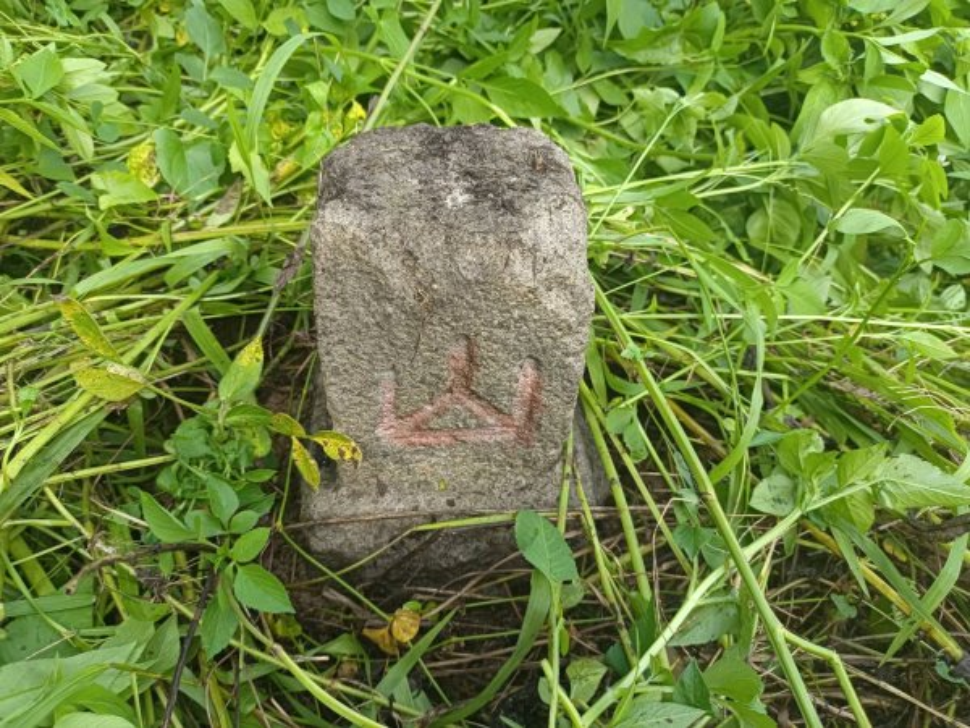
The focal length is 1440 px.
**Question:** Could you tell me whether the yellowing leaf @ (x=110, y=382) would fit into a gap 1.8 inches wide?
**Answer:** yep

**Question:** What's the overall length of the rounded top of stone @ (x=447, y=167) (inches)? Tell me briefly.
**Answer:** I'd say 6.8 inches.

**Question:** Determine the physical width of the stone marker. I need it in inches. Tell me briefly.
**Answer:** About 7.3 inches across.

**Question:** How long is it, the base of stone @ (x=438, y=531) (inches)? Tell me briefly.
**Answer:** About 9.3 inches, I think.

**Question:** how long is the red painted symbol actually, not in the image
I need it in inches. Tell me briefly.
**Answer:** close to 4.7 inches

